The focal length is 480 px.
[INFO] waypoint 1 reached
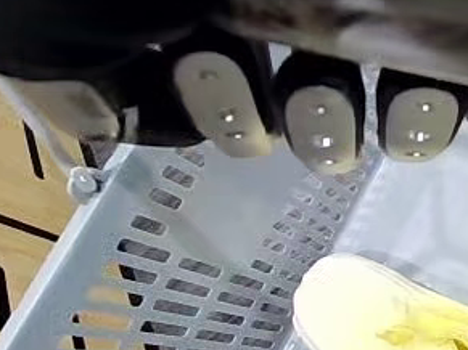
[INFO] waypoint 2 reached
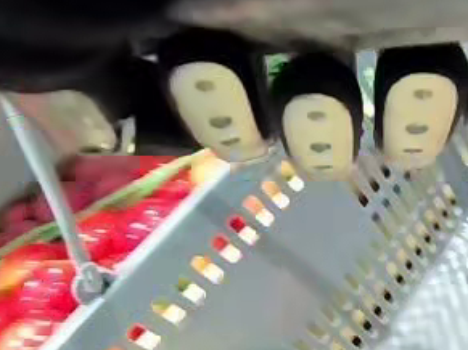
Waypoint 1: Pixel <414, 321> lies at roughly 25.4 centimetres from the camera.
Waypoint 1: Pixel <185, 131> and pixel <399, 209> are 27.6 centimetres apart.
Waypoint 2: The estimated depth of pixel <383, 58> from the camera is 7.8 centimetres.
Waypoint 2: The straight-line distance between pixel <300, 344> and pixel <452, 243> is 14.2 centimetres.
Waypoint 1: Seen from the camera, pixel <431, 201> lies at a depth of 32.4 centimetres.
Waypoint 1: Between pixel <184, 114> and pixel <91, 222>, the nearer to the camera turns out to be pixel <184, 114>.
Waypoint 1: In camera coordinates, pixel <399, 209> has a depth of 33.8 centimetres.
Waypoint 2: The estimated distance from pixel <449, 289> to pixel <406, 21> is 31.0 centimetres.
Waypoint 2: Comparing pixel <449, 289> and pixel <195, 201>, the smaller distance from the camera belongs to pixel <195, 201>.
